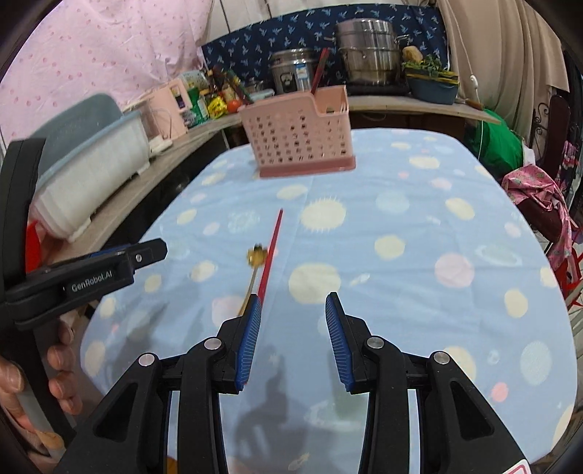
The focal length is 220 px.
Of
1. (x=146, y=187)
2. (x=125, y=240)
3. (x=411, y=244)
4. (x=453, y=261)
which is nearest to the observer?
(x=453, y=261)

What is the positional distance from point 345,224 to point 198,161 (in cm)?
69.4

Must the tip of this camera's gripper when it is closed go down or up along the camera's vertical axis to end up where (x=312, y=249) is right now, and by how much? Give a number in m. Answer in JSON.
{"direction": "up", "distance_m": 0.031}

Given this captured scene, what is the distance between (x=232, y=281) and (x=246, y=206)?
0.15 meters

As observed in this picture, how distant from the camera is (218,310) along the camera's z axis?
0.756ft

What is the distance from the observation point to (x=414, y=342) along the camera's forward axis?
0.522 feet

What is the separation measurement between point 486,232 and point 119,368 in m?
0.50

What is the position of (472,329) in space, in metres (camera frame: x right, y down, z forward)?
(0.162, 0.077, 0.145)

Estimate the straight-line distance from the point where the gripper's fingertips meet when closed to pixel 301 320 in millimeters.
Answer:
81

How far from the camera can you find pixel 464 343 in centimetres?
14.0

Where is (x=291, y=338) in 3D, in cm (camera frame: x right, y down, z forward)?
(-0.1, 8.4, 19.1)

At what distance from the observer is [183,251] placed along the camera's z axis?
321 millimetres

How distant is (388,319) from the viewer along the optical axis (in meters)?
0.18

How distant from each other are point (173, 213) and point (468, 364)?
516mm

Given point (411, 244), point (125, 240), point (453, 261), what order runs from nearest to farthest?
point (453, 261), point (411, 244), point (125, 240)

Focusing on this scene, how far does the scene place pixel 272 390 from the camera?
159 millimetres

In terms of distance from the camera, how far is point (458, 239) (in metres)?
0.22

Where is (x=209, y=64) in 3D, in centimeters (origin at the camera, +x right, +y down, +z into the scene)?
(-53.7, -116.1, 103.0)

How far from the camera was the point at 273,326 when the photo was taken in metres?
0.20

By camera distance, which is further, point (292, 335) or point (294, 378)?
point (292, 335)

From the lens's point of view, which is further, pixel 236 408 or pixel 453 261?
pixel 453 261

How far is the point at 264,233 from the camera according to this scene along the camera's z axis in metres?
0.30

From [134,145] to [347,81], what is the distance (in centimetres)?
89.8

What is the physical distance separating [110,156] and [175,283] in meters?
0.42

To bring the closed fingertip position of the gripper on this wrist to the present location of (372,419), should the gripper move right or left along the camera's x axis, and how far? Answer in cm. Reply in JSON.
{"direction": "right", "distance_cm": 2.1}

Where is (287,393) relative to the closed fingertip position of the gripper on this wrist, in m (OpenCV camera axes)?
(-0.006, 0.084, 0.026)

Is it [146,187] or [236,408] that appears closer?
[236,408]
